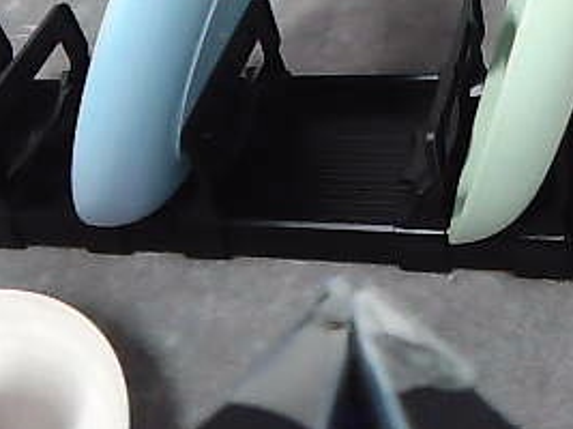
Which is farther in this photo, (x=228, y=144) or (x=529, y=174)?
(x=228, y=144)

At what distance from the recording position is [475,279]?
42.0 centimetres

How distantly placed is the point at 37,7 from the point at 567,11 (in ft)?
1.594

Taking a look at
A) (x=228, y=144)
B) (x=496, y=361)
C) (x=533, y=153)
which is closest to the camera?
(x=533, y=153)

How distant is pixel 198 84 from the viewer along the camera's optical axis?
0.415 meters

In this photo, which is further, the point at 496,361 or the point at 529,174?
the point at 496,361

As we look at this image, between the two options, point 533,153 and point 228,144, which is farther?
point 228,144

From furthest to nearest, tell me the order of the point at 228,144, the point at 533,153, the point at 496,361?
1. the point at 228,144
2. the point at 496,361
3. the point at 533,153

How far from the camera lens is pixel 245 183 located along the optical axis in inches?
18.93

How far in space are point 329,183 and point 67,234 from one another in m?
0.136

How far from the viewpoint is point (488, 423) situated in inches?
3.71

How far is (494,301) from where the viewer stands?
0.408m

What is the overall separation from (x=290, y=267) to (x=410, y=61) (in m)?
0.152

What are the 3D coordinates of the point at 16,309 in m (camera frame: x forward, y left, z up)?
(0.455, 0.122, -0.042)

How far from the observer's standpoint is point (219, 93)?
446mm

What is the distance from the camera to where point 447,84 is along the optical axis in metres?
0.403

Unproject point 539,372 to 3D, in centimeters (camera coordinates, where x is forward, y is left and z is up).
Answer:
(38.0, -9.9, -6.2)

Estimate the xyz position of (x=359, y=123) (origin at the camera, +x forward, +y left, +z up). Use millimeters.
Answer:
(504, -38, 48)

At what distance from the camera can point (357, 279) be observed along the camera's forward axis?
1.442ft

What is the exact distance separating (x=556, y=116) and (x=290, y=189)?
0.194 metres

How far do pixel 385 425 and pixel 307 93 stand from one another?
426mm

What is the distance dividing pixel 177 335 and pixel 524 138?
0.670ft

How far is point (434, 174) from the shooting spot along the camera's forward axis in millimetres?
400
